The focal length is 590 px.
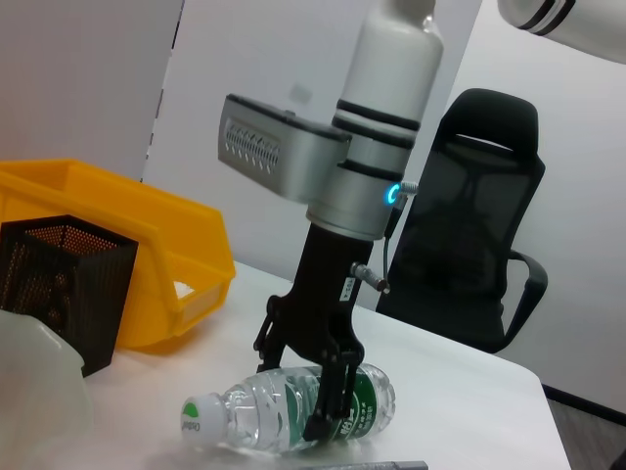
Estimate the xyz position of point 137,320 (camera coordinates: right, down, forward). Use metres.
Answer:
(-0.145, 0.072, 0.514)

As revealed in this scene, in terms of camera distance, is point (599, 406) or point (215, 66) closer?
point (215, 66)

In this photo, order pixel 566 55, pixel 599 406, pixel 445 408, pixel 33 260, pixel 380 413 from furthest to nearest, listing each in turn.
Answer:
1. pixel 599 406
2. pixel 566 55
3. pixel 445 408
4. pixel 380 413
5. pixel 33 260

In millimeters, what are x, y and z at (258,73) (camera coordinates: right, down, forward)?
(-68, -232, 850)

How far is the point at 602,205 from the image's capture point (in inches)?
91.94

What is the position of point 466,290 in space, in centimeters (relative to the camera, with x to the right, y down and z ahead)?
(61.1, 20.3, 228.5)

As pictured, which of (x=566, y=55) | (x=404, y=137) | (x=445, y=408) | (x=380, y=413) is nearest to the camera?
(x=404, y=137)

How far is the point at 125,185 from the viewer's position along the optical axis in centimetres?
63.2

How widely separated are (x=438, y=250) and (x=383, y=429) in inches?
72.64

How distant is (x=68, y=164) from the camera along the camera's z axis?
0.638 metres

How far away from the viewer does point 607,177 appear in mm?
2312

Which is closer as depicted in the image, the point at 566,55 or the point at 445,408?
the point at 445,408

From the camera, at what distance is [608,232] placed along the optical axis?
2.354 m

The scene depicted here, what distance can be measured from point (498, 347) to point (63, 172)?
5.341 feet

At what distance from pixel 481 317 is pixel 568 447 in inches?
25.99

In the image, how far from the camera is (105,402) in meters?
0.446

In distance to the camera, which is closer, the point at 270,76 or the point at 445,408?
the point at 445,408

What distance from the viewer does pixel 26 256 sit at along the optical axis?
423mm

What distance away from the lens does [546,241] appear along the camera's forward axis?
2403 millimetres

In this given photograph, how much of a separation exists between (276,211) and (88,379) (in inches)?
18.15

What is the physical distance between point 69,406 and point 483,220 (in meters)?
2.087

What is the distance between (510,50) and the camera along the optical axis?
227.2 cm

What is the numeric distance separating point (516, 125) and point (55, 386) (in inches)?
83.12
